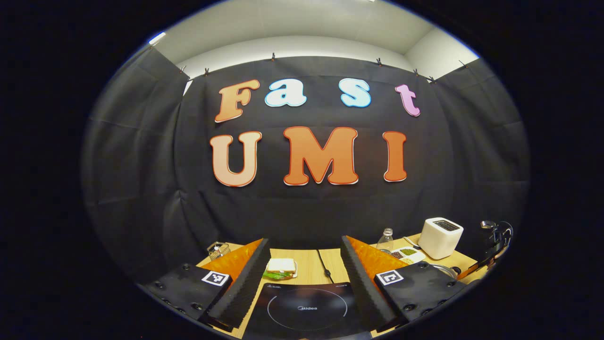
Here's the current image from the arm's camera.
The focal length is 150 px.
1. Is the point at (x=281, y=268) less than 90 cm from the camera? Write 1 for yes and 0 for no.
1
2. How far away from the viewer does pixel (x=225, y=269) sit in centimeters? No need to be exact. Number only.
7
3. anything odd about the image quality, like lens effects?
Yes, it's a fisheye view with strong curved distortion and a black border around the round image.
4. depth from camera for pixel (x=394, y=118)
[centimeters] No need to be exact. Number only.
65
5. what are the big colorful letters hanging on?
a black curtain
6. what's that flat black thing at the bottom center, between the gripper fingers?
It's a black cooktop with a circle marked on its surface.
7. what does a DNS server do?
It translates domain names into IP addresses so computers can find each other on a network.
